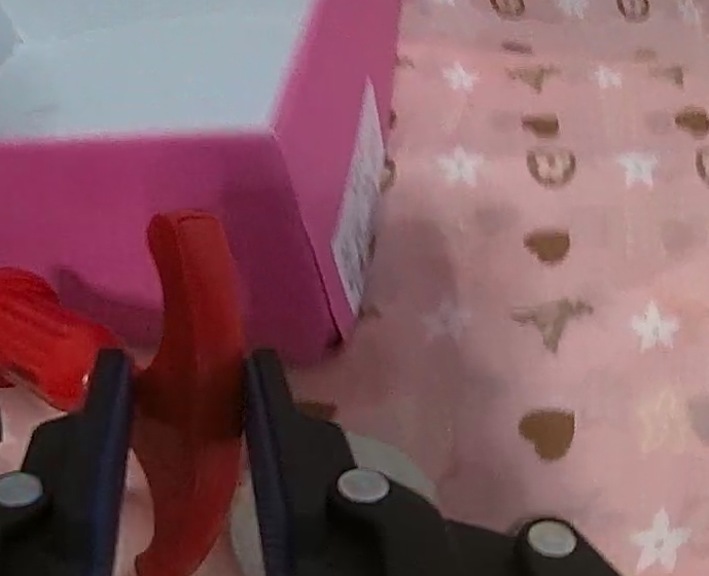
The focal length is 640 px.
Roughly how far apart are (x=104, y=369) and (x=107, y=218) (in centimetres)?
7.8

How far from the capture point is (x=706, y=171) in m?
0.244

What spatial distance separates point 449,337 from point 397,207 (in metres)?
0.066

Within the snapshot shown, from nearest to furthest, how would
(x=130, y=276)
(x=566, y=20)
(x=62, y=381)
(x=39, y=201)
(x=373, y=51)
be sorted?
(x=62, y=381) → (x=39, y=201) → (x=130, y=276) → (x=373, y=51) → (x=566, y=20)

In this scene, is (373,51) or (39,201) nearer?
(39,201)

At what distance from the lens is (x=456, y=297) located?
22.8 cm

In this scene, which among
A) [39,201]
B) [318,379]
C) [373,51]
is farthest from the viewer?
[373,51]

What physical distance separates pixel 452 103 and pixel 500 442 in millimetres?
170

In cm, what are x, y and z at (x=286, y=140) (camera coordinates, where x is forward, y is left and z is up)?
(14.2, 1.5, 3.4)

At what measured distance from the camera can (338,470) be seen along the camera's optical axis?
89 mm

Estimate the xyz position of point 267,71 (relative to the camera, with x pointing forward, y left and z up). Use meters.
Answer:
(0.325, 0.045, 0.116)

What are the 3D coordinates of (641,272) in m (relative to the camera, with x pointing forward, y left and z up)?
(0.222, -0.110, 0.003)

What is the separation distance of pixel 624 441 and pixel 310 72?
0.147 m

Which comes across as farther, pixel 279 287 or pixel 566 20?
pixel 566 20

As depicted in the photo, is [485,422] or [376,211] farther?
[376,211]

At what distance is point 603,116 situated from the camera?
278 millimetres

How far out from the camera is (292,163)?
0.147 meters

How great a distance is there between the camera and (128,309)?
21.2 cm

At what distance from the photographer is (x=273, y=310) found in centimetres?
19.5

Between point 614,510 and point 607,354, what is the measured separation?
2.15 inches

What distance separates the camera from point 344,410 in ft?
0.677

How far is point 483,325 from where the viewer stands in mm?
220

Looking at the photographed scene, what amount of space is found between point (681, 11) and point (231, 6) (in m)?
0.283
